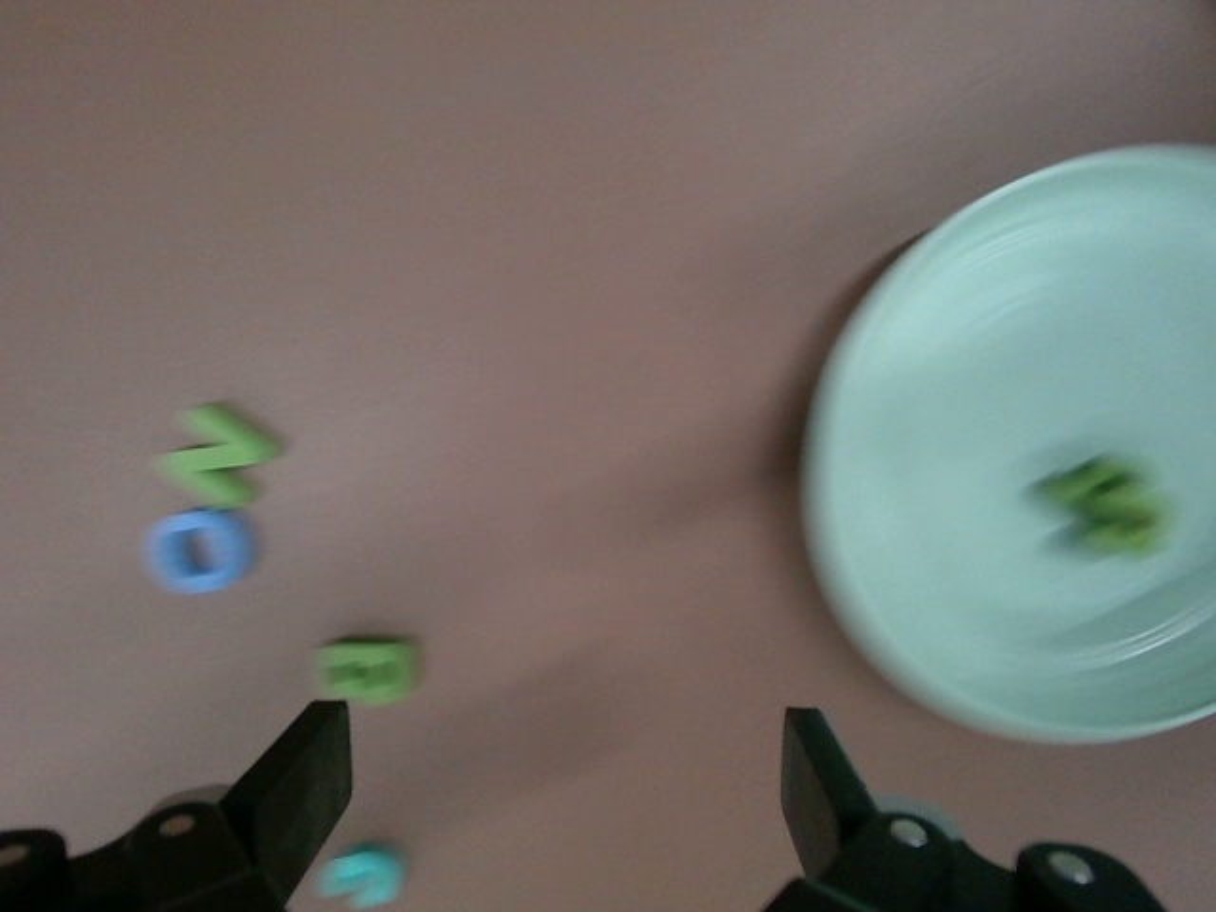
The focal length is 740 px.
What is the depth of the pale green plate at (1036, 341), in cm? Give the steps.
Physical size ≈ 18.8 cm
Edge pixels: (1009, 185), (1009, 734)
Apparent size = 734 − 185 = 549 px
Distance from the camera = focal length × physical size ÷ apparent size = 740 × 18.8 ÷ 549 = 25.3 cm
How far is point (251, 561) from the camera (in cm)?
27.8
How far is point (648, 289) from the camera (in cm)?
26.1
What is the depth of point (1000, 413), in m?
0.259
